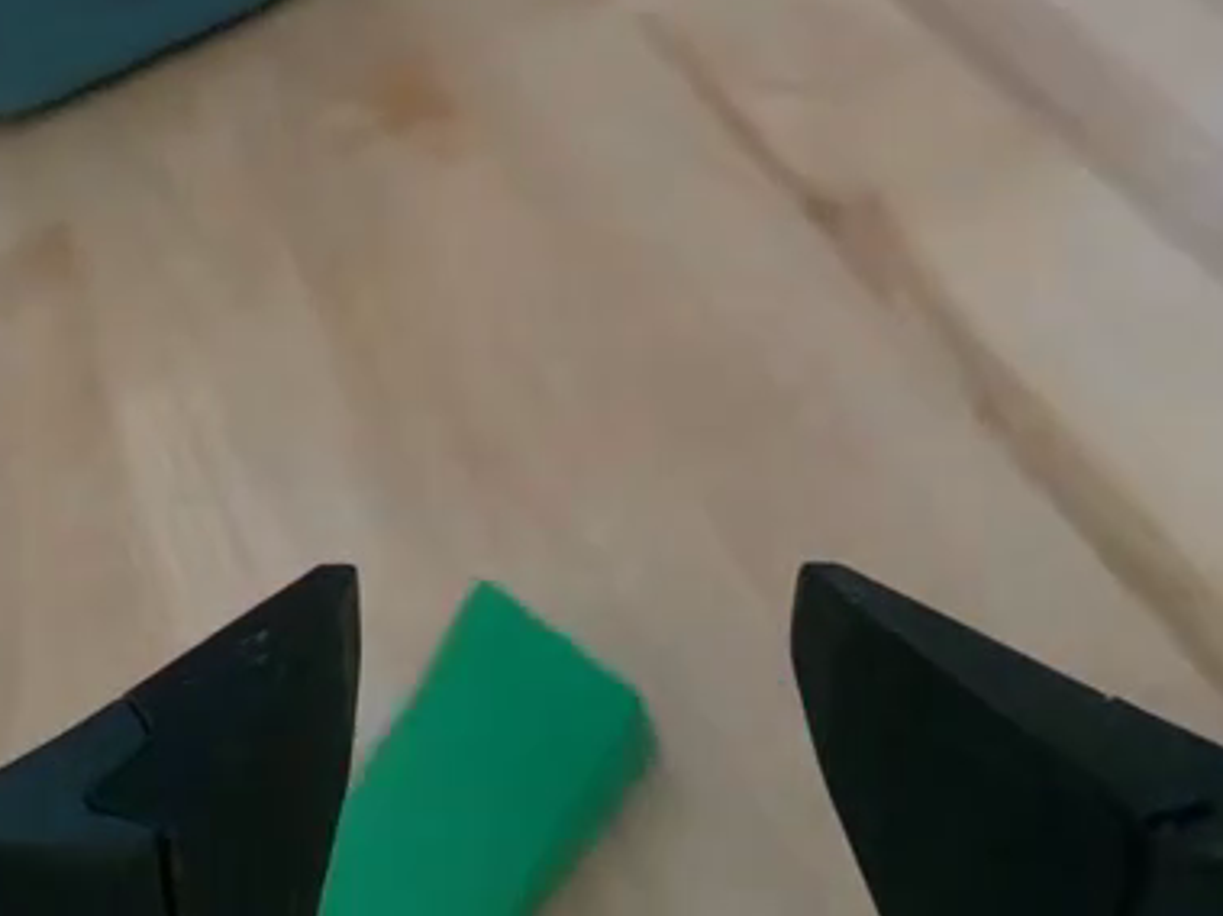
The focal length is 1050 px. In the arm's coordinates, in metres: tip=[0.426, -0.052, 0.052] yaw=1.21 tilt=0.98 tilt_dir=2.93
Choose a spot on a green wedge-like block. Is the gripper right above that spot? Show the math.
Green wedge-like block: at (469, 795)
Going straight down, the gripper lands at: (608, 734)
Error right in the image ≈ -0.019 m
Error up in the image ≈ -0.005 m
Image right, in the arm's axes = (cos(yaw), sin(yaw)) = (cos(1.21), sin(1.21)) = (0.353, 0.936)
Image up, in the arm's axes = (-sin(yaw), cos(yaw)) = (-0.936, 0.353)
Move = error right × image right + error up × image up = -0.019 × (0.353, 0.936) + (-0.005) × (-0.936, 0.353) = (-0.002, -0.020) m
Goal = tip + move = (0.426, -0.052) + (-0.002, -0.020) = (0.424, -0.072) m
Distance to move = √((-0.002)² + (-0.020)²) = 0.02010 m
Lined up (within 0.02 m)? 0.02010 ≥ 0.02, so no
